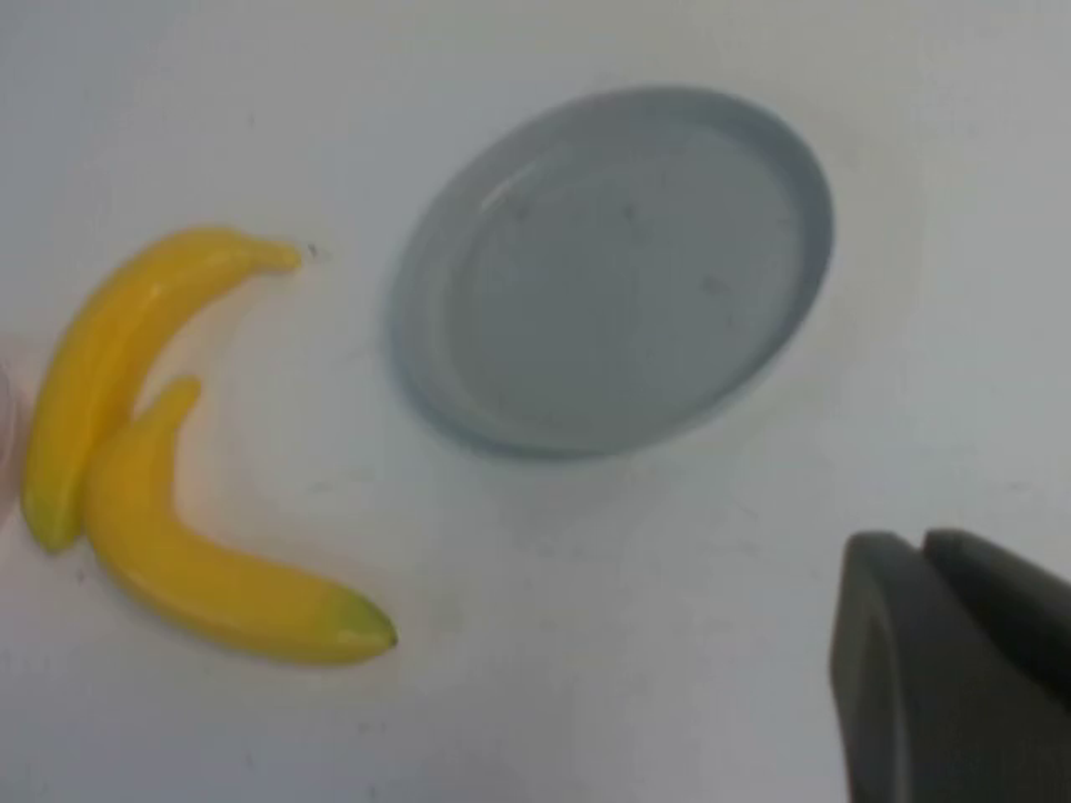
Question: Based on the image, is the grey plate at (620, 263) less than 10 centimetres across? Reply YES or NO.
Answer: NO

Question: To get to the banana at (151, 296), must the grey plate at (620, 263) move right or left in the picture?
Answer: left

